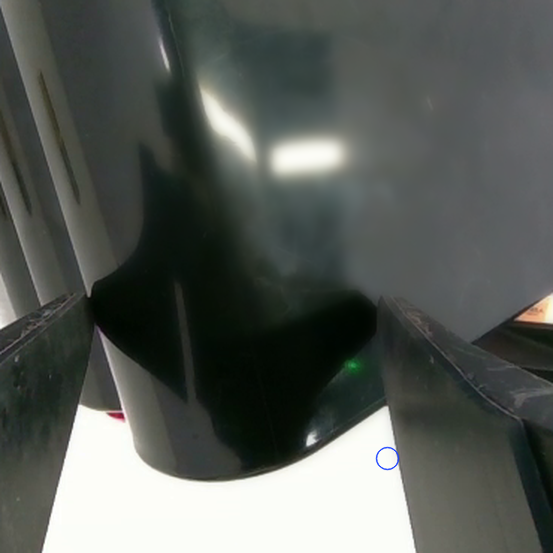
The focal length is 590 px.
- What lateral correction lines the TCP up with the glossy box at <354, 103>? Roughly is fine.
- Right: 3 cm.
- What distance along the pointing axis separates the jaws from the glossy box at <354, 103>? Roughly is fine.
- About 4 cm.
